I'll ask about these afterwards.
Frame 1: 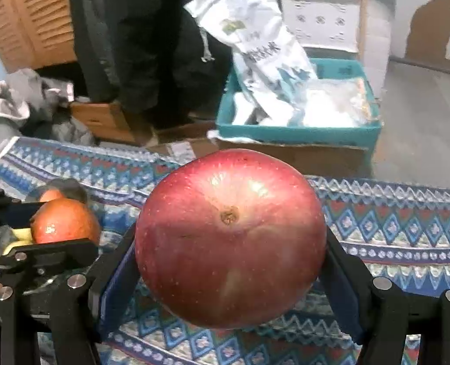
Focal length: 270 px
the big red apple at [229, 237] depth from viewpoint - 84 mm
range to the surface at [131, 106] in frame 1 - 677 mm
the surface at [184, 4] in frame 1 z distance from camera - 515 mm
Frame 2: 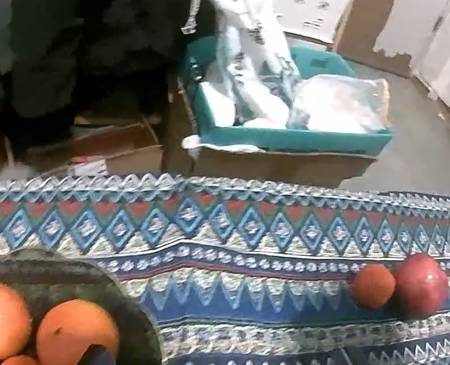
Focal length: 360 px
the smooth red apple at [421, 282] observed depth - 317 mm
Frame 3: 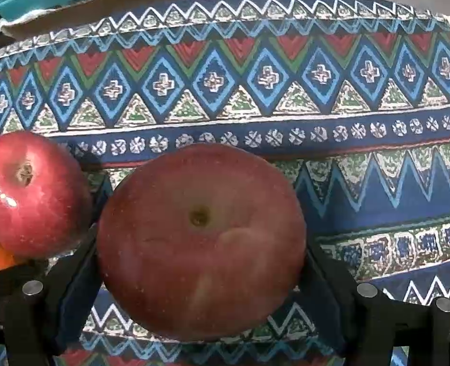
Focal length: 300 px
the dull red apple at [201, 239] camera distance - 83 mm
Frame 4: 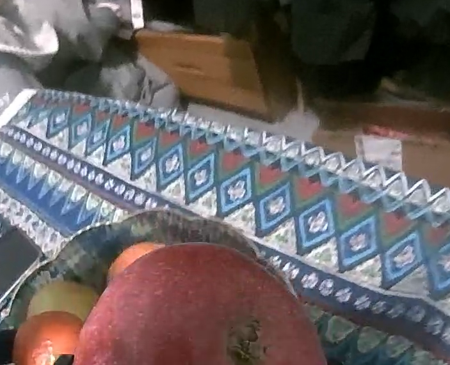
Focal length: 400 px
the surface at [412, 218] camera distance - 256 mm
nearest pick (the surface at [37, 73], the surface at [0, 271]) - The surface at [0, 271]
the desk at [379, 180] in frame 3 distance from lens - 165 mm
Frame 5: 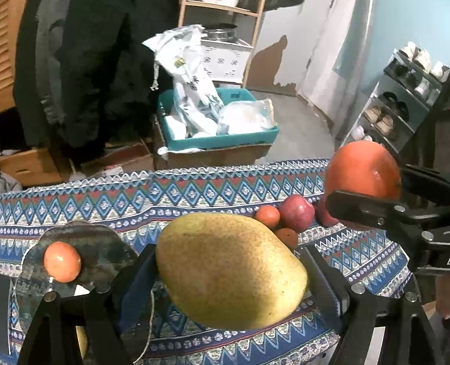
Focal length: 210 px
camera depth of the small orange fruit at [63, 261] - 211 mm
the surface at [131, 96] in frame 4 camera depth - 852 mm
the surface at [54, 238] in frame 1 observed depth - 131 mm
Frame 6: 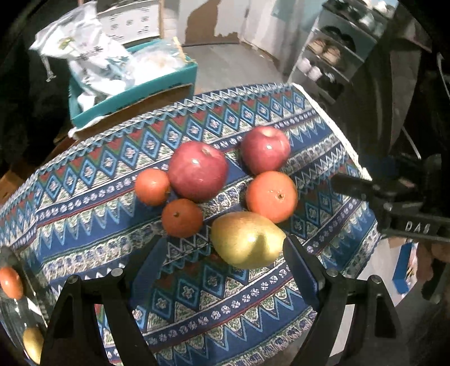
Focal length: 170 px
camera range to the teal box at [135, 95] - 322 mm
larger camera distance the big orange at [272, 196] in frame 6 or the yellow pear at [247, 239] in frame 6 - The big orange
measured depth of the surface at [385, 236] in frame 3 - 156 mm
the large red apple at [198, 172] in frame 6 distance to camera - 174 mm
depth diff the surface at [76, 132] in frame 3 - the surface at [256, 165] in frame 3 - 87 mm
